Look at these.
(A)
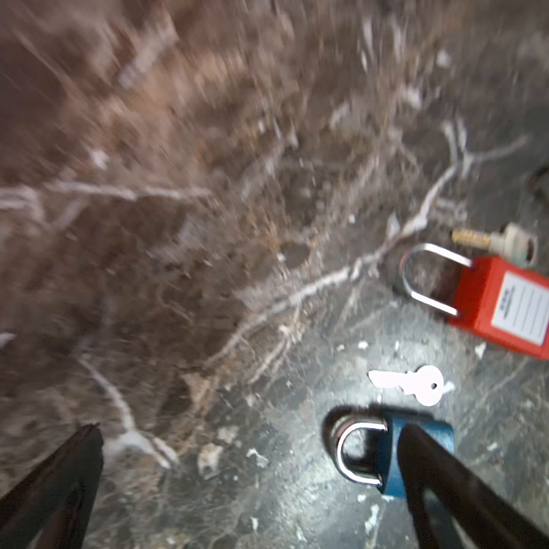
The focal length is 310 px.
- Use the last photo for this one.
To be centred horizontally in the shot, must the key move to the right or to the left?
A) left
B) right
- A
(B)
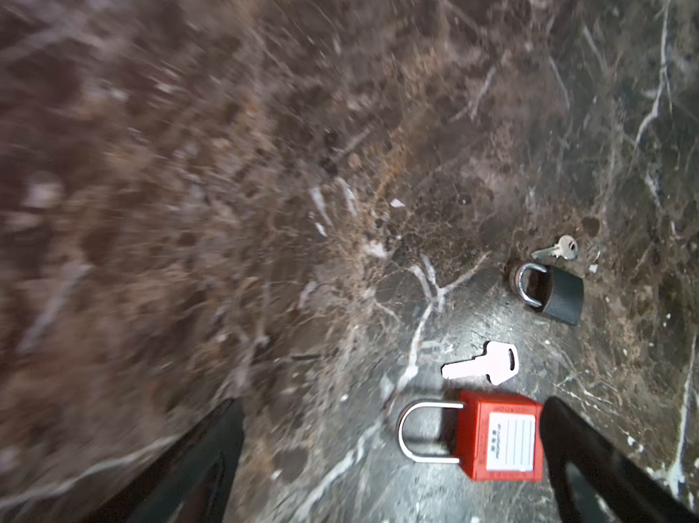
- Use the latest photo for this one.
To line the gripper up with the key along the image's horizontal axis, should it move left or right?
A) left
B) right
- B
